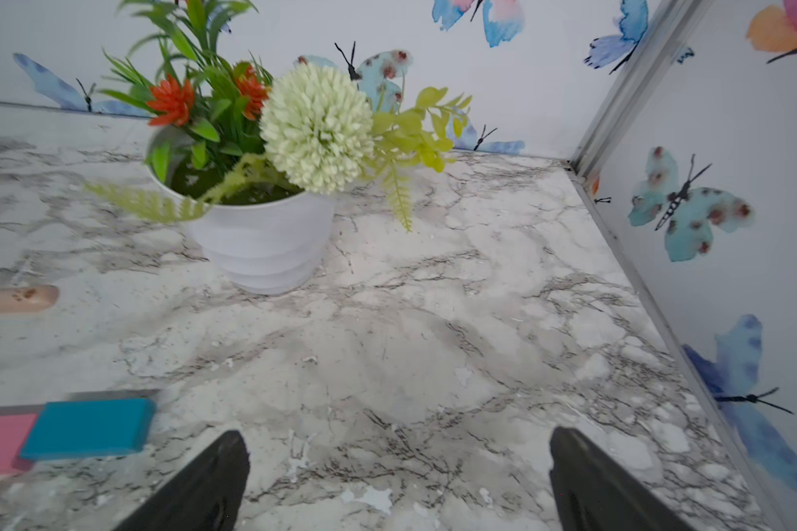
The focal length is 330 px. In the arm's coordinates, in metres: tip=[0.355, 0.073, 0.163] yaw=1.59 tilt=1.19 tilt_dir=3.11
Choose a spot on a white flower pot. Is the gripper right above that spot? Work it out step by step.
White flower pot: pixel (264, 242)
Spot straight below the gripper: (360, 519)
Gap right in the picture ≈ -0.080 m
Gap up in the picture ≈ 0.133 m
Picture right, in the arm's axes = (cos(yaw), sin(yaw)) = (cos(1.59), sin(1.59)) = (-0.019, 1.000)
Picture up, in the arm's axes = (-sin(yaw), cos(yaw)) = (-1.000, -0.019)
Move = gap right * picture right + gap up * picture up = -0.080 * (-0.019, 1.000) + 0.133 * (-1.000, -0.019) = (-0.131, -0.083) m
Target = tip + move = (0.355, 0.073) + (-0.131, -0.083) = (0.224, -0.010) m
Distance to move = sqrt((-0.131)^2 + (-0.083)^2) = 0.155 m
Lined up (within 0.02 m)? 0.155 >= 0.02, so no
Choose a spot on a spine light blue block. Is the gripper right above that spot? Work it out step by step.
Spine light blue block: pixel (97, 427)
Spot straight below the gripper: (360, 519)
Gap right in the picture ≈ -0.168 m
Gap up in the picture ≈ 0.037 m
Picture right, in the arm's axes = (cos(yaw), sin(yaw)) = (cos(1.59), sin(1.59)) = (-0.019, 1.000)
Picture up, in the arm's axes = (-sin(yaw), cos(yaw)) = (-1.000, -0.019)
Move = gap right * picture right + gap up * picture up = -0.168 * (-0.019, 1.000) + 0.037 * (-1.000, -0.019) = (-0.034, -0.169) m
Target = tip + move = (0.355, 0.073) + (-0.034, -0.169) = (0.321, -0.096) m
Distance to move = sqrt((-0.034)^2 + (-0.169)^2) = 0.172 m
Lined up (within 0.02 m)? 0.172 >= 0.02, so no
